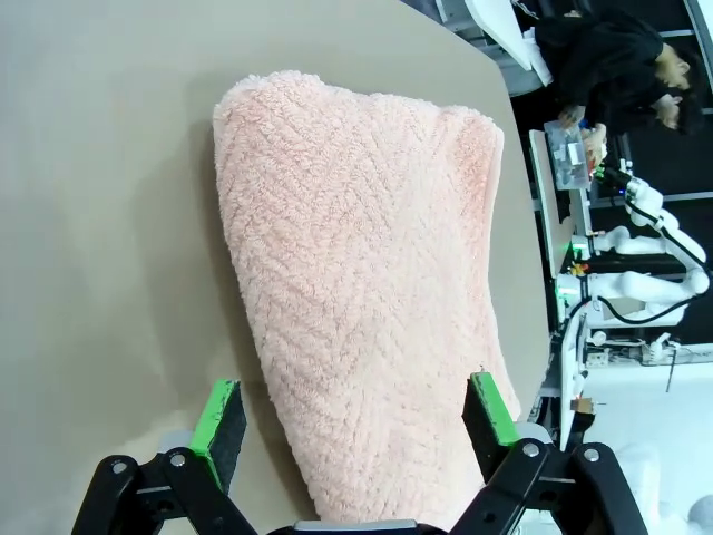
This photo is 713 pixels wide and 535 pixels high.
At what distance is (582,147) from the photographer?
1523 millimetres

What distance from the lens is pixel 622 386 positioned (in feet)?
11.742

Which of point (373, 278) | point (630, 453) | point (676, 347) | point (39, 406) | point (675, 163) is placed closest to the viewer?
point (39, 406)

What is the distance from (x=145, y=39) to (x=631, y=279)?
1818 mm

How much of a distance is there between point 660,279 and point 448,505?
1.715 m

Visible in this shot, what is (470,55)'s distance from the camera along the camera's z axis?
48.7cm

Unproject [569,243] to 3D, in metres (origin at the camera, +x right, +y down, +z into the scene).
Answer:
(1.236, -0.177, 2.102)

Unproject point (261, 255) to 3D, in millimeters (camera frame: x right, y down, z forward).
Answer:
(-33, -7, 141)

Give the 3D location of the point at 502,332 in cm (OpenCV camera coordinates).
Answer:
(18.8, 7.4, 48.8)

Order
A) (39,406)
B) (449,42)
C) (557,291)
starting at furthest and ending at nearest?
1. (557,291)
2. (449,42)
3. (39,406)

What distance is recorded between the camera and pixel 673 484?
7.382ft

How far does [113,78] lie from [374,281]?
0.139m

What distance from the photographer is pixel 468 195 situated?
0.822 feet

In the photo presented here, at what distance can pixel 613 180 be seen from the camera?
1.511m

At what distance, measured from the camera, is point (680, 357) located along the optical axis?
11.381 feet

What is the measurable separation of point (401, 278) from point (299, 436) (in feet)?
0.280

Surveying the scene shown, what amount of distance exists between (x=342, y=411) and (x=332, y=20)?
0.804 ft

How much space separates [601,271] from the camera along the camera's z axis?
5.400ft

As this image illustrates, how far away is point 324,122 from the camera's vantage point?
0.499ft

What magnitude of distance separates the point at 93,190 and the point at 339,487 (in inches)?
6.02

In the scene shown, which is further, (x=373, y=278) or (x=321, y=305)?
(x=373, y=278)

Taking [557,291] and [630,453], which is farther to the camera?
[557,291]

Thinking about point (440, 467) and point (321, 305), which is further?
point (440, 467)
